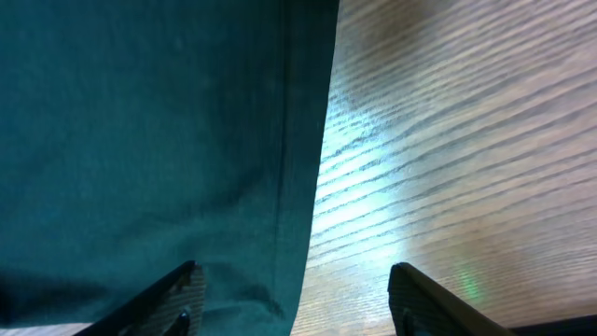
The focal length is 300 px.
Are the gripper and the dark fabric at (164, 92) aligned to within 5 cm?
No
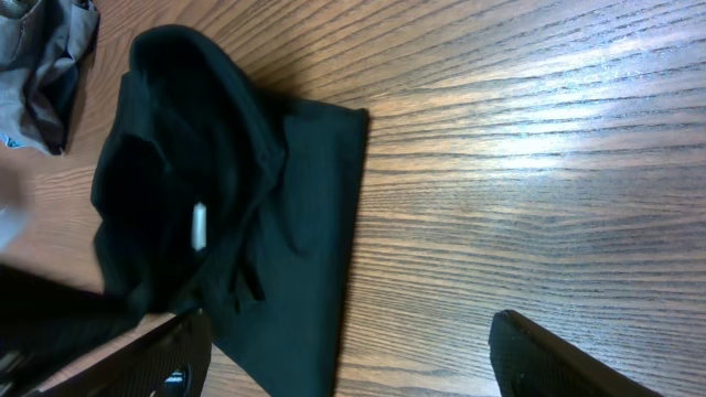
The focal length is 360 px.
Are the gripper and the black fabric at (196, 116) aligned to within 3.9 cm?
No
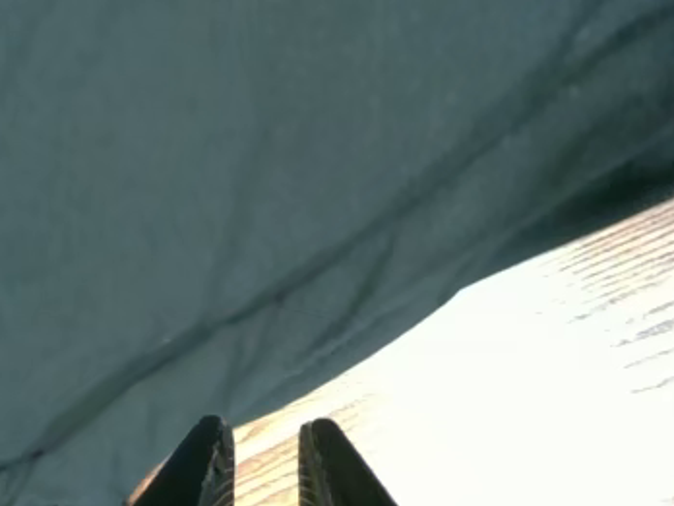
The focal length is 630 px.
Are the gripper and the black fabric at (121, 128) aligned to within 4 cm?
No
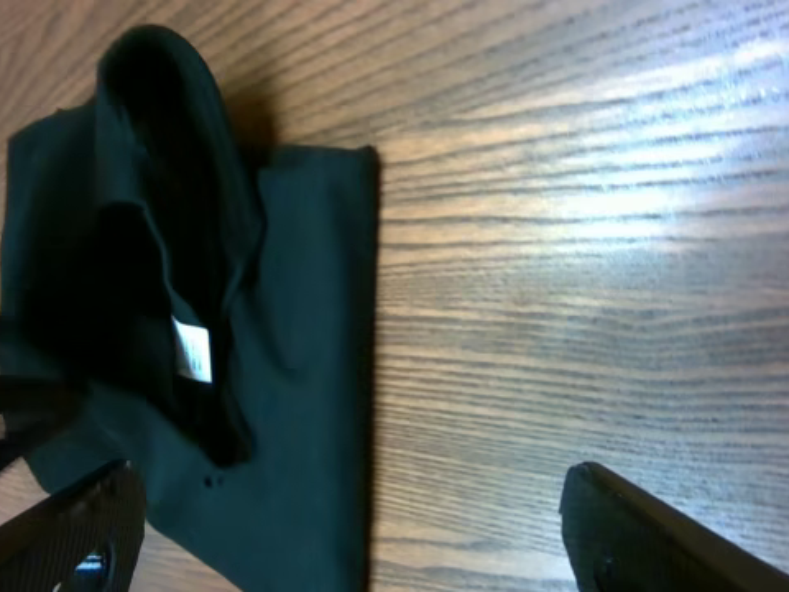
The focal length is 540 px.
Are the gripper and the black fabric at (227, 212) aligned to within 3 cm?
No
